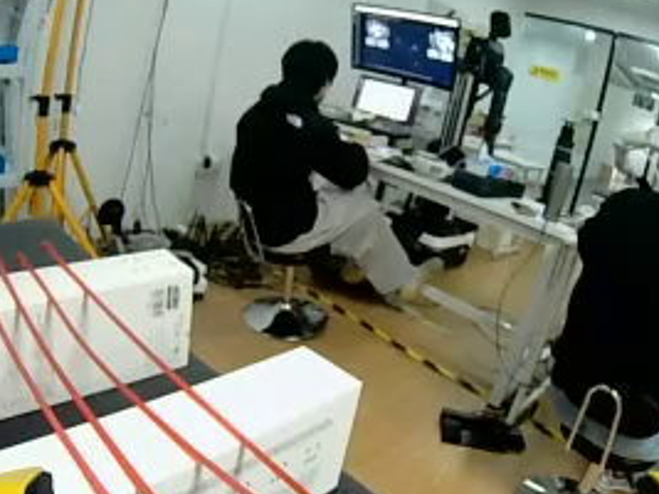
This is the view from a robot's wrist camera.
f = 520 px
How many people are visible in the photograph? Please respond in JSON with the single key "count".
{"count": 2}
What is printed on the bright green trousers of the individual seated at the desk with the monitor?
The trousers of that individual are not bright green; they are a light grey or beige colour.
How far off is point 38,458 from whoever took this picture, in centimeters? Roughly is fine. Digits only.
23
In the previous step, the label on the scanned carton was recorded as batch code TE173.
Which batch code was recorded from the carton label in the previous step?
The batch code recorded in the previous step was TE173.
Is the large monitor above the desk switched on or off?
Switched on
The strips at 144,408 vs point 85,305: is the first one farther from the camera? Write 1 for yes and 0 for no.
0
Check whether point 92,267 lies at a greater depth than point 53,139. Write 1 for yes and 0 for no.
0
